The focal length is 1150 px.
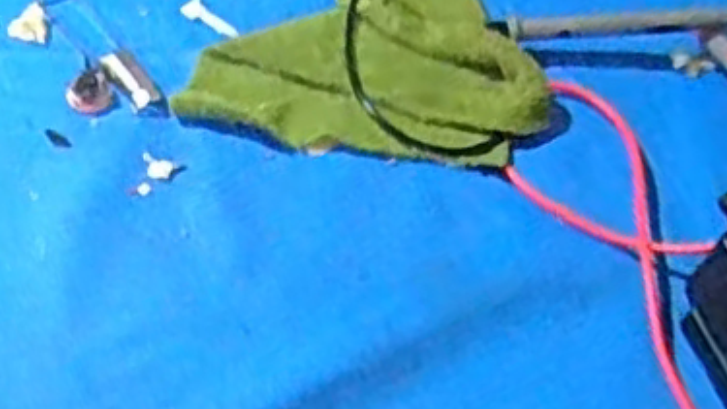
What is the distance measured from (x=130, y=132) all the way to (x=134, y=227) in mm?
52

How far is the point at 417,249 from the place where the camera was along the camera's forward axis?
1.529ft

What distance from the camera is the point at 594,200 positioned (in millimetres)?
486

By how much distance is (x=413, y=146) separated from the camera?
498 mm

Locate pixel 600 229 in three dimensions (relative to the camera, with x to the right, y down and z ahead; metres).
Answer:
(0.093, 0.010, 0.477)

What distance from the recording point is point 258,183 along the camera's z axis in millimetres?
473

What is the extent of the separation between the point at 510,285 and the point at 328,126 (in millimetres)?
103

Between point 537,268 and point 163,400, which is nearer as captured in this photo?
point 163,400

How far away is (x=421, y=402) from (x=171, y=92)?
0.584 ft

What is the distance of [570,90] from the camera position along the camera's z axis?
20.81 inches

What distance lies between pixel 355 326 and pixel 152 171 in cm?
11.0

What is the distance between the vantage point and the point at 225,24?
0.53m

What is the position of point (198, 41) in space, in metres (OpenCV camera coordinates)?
(-0.075, -0.074, 0.521)

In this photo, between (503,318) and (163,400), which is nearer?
(163,400)

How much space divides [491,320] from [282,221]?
3.52 inches

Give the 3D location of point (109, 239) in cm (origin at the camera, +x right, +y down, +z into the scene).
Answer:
(-9.9, 1.4, 44.3)

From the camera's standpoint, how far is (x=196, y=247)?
44.6 cm

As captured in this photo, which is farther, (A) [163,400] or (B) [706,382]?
(B) [706,382]

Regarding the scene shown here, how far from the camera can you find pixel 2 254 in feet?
1.42

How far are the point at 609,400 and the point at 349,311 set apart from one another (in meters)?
0.10

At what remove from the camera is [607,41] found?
0.55 m
